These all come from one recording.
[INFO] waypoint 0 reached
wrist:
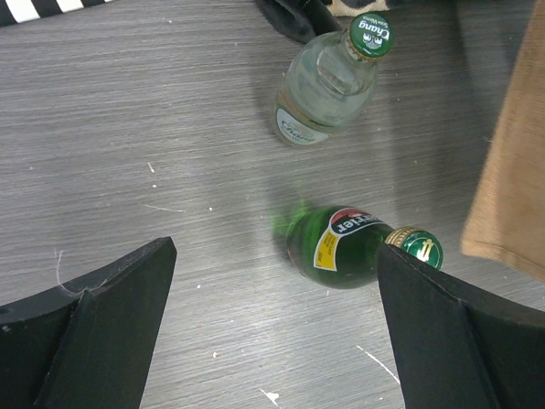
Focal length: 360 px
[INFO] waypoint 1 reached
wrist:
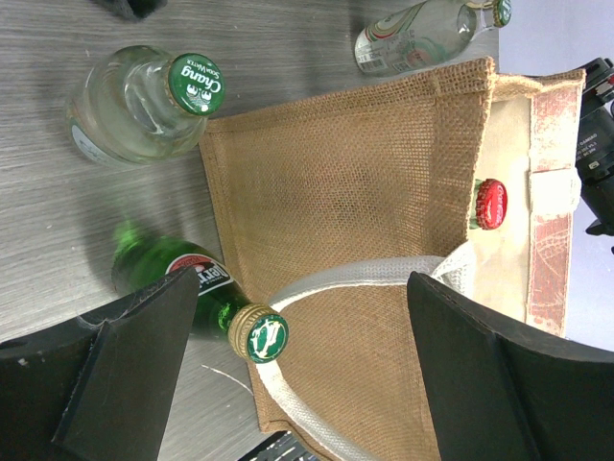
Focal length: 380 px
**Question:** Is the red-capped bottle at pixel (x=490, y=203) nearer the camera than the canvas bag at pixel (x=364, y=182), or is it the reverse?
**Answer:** Closer: the red-capped bottle

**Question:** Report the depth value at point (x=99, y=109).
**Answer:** Close to 19.3 centimetres.

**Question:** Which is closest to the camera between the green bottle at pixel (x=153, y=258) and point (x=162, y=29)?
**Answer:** That's the green bottle at pixel (x=153, y=258).

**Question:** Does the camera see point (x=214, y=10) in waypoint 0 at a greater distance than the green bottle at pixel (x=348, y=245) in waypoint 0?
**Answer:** yes

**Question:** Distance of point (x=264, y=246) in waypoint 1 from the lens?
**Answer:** 32.6 centimetres.

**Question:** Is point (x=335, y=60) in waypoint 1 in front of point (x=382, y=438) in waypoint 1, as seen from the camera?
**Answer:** no

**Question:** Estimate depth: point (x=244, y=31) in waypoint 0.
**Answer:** It's roughly 36.1 centimetres from the lens.

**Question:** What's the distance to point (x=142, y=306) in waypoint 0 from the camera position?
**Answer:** It's 11.6 centimetres away.

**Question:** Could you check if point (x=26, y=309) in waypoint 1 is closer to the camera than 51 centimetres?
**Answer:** yes

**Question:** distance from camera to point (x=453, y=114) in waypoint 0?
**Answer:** 40.0 centimetres or so.

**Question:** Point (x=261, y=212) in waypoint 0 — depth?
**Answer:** About 35.1 centimetres from the camera.

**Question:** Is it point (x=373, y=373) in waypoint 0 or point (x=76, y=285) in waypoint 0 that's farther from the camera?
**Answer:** Point (x=373, y=373) in waypoint 0, by depth.

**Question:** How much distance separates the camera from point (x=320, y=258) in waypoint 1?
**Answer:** 27.7 centimetres from the camera.

